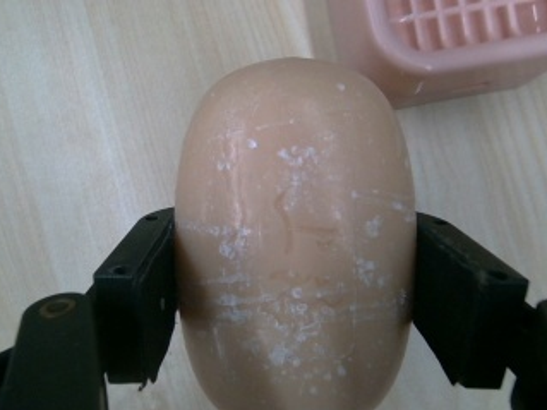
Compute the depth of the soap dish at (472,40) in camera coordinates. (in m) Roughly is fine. 0.12
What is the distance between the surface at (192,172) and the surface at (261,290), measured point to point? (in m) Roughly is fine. 0.03
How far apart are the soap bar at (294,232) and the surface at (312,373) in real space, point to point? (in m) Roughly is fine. 0.03
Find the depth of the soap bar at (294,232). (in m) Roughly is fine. 0.07
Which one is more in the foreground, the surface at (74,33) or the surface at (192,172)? surface at (192,172)
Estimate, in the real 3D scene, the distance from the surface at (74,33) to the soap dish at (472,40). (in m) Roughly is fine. 0.15
